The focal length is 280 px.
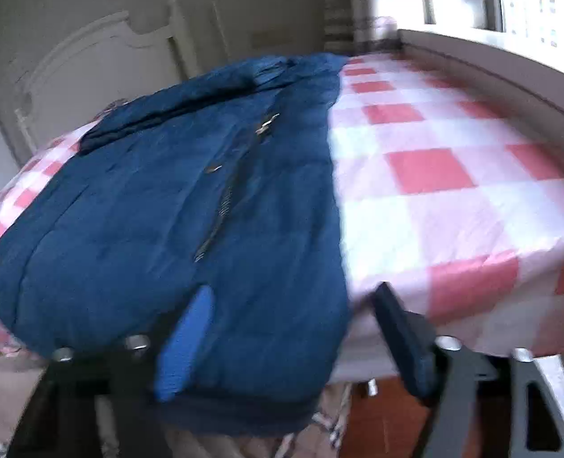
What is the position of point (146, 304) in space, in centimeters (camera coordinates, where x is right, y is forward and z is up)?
(-6.9, 12.5, -3.9)

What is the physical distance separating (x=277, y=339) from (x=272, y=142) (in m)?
0.17

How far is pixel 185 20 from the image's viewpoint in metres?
1.01

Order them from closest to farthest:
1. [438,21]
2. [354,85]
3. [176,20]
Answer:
[354,85], [438,21], [176,20]

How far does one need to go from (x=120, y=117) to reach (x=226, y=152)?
352 mm

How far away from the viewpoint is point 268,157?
20.5 cm

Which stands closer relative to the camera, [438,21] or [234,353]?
[234,353]

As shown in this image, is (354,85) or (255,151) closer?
(255,151)

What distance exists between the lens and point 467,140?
0.644ft

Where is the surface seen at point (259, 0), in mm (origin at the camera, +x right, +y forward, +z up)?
(-119, 975, 1086)

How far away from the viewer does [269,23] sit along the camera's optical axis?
3.472 ft

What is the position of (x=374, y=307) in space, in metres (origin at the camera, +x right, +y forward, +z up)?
(0.039, 0.109, -0.033)

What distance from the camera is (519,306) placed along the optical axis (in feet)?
0.39

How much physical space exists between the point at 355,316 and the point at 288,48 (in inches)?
54.55

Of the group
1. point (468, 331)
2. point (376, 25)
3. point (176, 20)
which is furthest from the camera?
point (176, 20)

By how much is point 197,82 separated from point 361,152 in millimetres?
323

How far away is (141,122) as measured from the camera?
0.40 m

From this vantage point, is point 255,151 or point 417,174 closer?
point 417,174

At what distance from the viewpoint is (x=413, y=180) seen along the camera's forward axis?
175 mm

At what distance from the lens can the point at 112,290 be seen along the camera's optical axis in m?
0.13

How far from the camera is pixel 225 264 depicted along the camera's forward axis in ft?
0.45

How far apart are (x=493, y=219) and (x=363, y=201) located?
8.6 centimetres

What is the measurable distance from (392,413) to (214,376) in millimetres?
679
